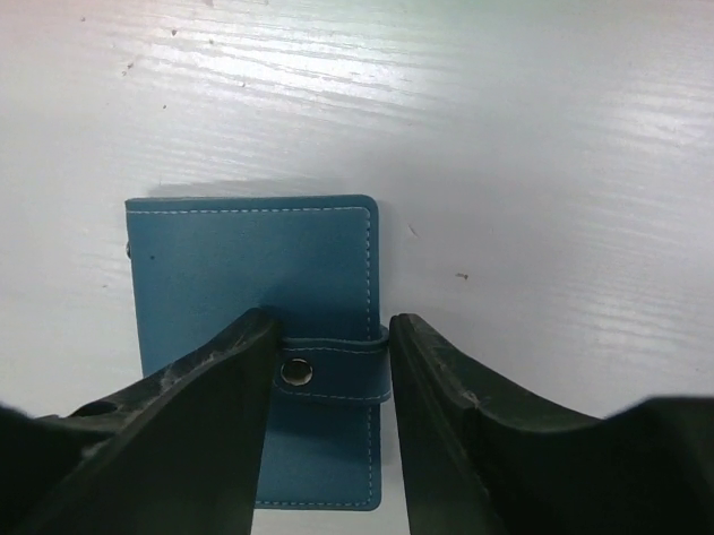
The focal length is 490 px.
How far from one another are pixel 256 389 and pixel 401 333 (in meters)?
0.039

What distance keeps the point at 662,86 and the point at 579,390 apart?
0.102 m

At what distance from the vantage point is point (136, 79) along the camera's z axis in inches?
5.92

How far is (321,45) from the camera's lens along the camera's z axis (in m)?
0.148

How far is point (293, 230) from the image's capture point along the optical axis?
0.148 meters

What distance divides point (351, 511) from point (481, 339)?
0.274 ft

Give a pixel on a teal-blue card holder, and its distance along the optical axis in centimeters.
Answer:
(249, 267), 15.0 centimeters

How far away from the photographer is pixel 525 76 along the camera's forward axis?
150 millimetres

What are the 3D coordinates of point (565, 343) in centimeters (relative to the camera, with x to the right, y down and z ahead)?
(7.1, 2.6, 17.0)

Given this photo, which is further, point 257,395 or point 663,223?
point 663,223

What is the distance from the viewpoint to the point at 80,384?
0.571ft

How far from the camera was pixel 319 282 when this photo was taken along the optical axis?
15.1cm

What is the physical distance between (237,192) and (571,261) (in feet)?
0.370

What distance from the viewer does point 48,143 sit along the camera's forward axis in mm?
155

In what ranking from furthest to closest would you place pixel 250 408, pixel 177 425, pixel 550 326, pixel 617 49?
pixel 550 326 > pixel 617 49 > pixel 250 408 > pixel 177 425

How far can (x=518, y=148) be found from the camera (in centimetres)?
15.5

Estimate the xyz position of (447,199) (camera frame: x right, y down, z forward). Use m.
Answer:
(0.029, -0.022, 0.159)

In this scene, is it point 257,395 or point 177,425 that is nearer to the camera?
point 177,425
